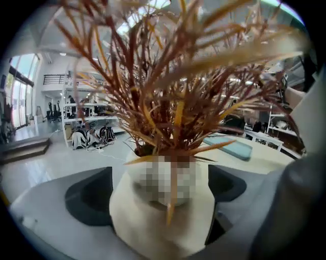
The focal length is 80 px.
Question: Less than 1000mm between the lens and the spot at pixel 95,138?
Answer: nope

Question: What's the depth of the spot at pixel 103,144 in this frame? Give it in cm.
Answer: 163.9cm

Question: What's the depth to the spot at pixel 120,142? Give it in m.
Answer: 1.901m

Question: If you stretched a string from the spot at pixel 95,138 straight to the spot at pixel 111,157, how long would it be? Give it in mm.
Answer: 811mm

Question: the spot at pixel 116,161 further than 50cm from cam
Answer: yep

